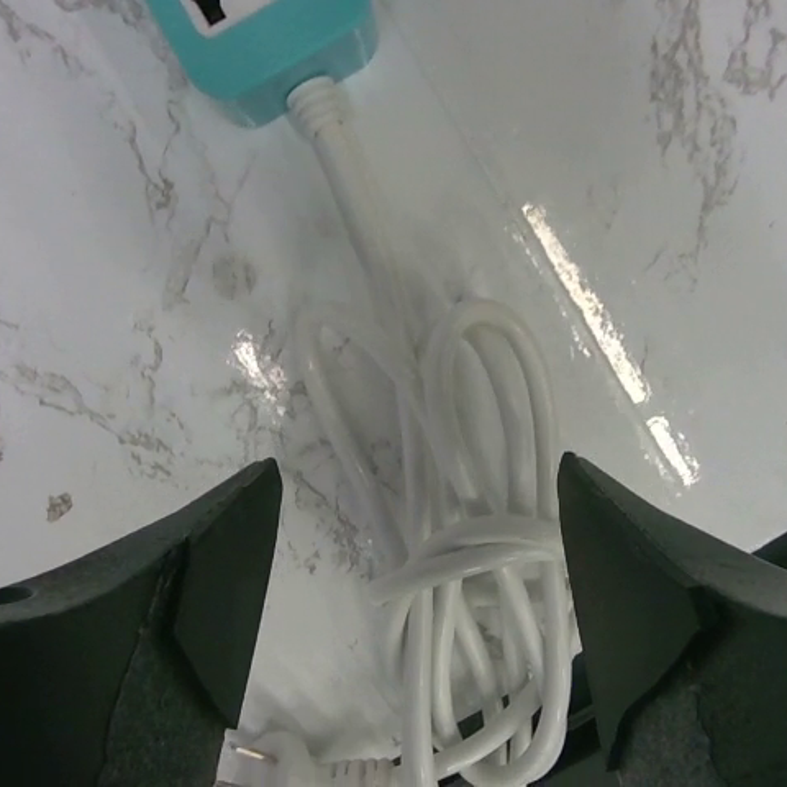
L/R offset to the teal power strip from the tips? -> 41 mm to the left.
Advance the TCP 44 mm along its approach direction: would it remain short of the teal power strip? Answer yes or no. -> Yes.
